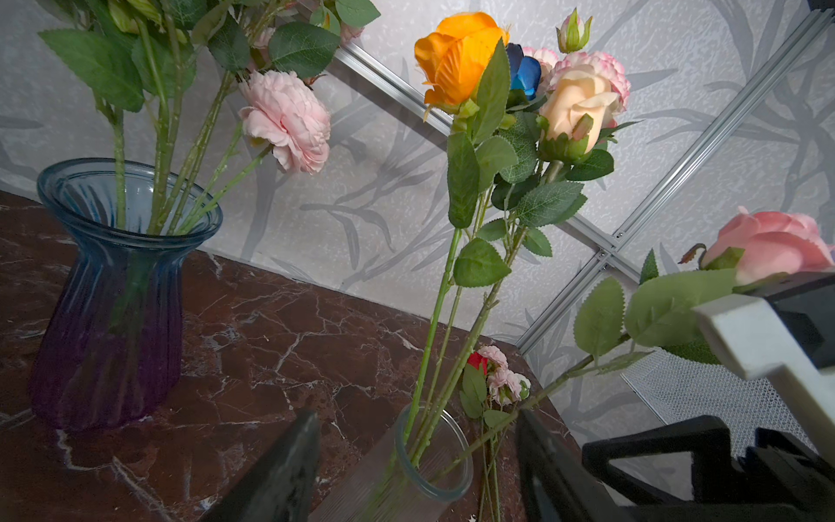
**Question:** Scanning the photo from the right edge inward, does the pink flower at pixel x=285, y=116 show up earlier than the blue vase?
**Answer:** Yes

**Question:** Of right or left, which half of the picture contains the blue vase?
**Answer:** Left

